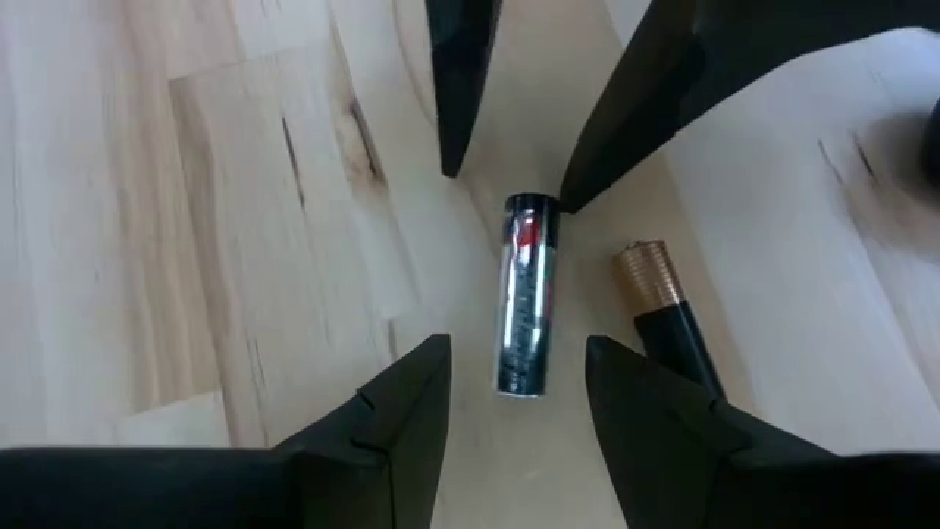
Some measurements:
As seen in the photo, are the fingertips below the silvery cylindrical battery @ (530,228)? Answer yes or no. Yes
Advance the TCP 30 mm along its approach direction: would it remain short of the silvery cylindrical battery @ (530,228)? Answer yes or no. No
